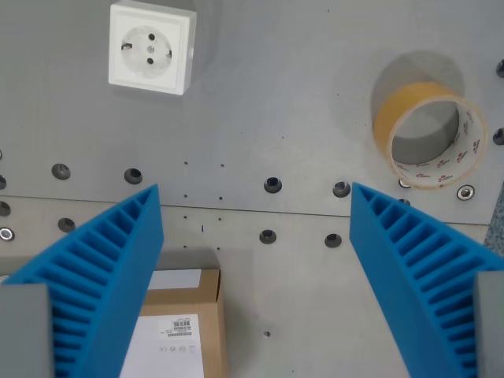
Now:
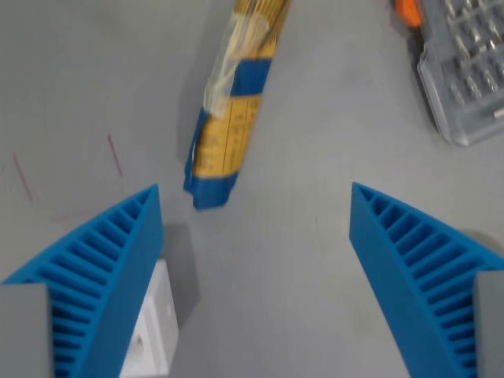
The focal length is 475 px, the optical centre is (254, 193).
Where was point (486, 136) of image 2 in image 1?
out of view
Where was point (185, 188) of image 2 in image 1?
out of view
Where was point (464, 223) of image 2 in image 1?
[440, 47]
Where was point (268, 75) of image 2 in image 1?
out of view
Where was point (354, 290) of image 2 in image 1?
[341, 86]
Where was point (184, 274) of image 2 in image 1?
[209, 33]
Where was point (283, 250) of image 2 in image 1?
[294, 34]
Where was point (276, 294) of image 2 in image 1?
[278, 74]
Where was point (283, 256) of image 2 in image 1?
[293, 39]
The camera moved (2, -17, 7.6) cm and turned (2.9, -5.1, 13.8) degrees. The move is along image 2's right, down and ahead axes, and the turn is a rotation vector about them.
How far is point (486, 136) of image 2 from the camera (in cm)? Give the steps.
Match in image 1: out of view, so can't triangulate
Depth ≈ 29.7 cm
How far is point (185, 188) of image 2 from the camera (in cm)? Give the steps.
Match in image 1: out of view, so can't triangulate
Depth ≈ 29.7 cm
